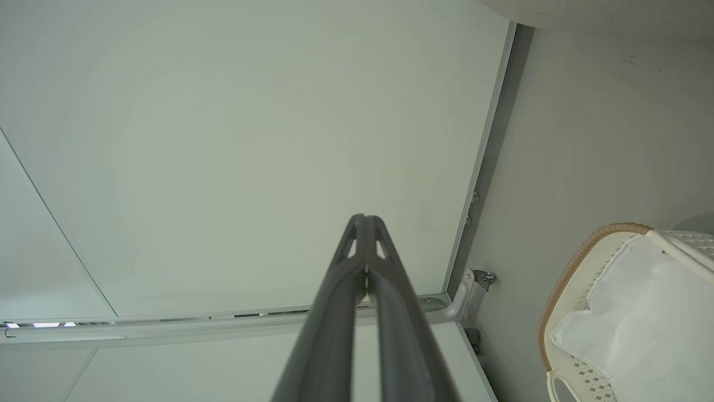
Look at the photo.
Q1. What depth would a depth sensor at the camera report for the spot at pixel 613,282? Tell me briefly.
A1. The depth is 0.401 m.

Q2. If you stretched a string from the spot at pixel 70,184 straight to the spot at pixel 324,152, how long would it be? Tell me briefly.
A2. approx 0.681 m

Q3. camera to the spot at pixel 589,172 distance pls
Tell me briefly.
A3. Around 0.536 m.

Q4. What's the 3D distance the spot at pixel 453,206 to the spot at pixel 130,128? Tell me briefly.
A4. ~0.916 m

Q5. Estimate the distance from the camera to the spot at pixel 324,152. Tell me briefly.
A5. Roughly 0.746 m from the viewpoint.

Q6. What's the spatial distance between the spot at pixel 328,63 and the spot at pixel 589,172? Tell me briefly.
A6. Around 0.607 m, point to point.

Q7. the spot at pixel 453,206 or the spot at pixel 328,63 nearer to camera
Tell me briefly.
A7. The spot at pixel 328,63 is closest.

